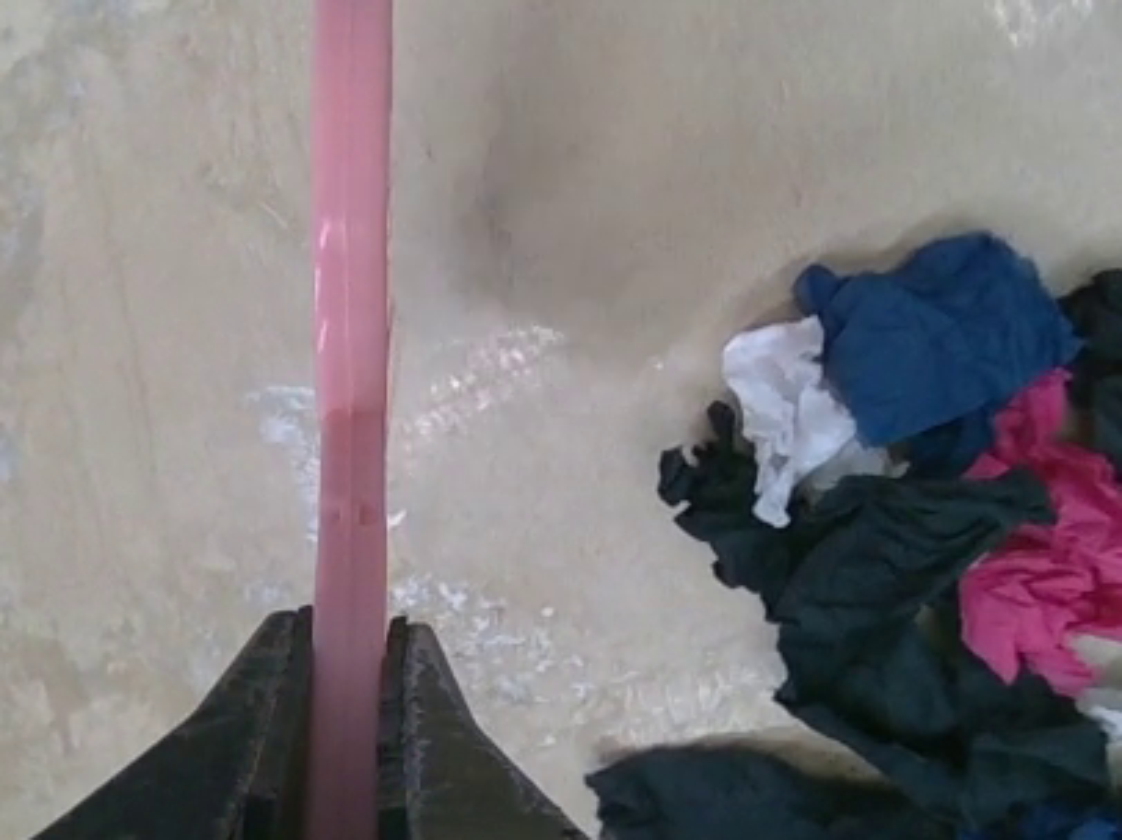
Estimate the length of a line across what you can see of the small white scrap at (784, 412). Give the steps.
Actual size: about 3.6 cm
Edge pixels: (746, 331), (813, 474)
Apparent size = sqrt((813 - 746)^2 + (474 - 331)^2) = 158 px
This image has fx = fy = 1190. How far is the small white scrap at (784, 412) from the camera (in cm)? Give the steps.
Depth = focal length * actual size / apparent size = 1190 * 3.6 / 158 = 27.1 cm
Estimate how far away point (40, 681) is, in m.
0.41
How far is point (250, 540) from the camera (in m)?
0.36
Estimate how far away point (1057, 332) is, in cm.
24.6
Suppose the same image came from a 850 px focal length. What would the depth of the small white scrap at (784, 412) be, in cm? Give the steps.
Depth = focal length * actual size / apparent size = 850 * 3.6 / 158 = 19.4 cm
